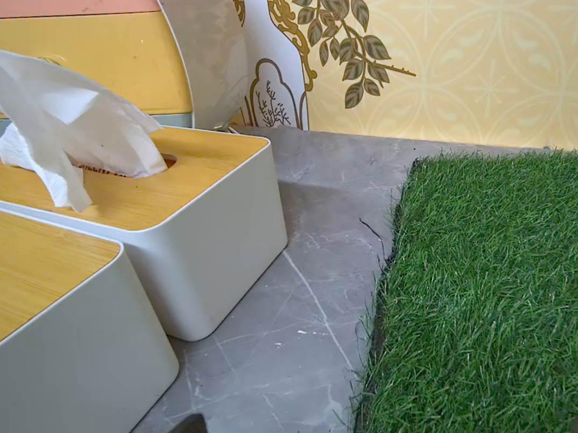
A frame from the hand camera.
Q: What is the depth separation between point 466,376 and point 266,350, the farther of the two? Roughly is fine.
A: That's about 6 cm.
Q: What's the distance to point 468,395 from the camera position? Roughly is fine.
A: That's 19 cm.
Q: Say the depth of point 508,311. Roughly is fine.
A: That's 22 cm.
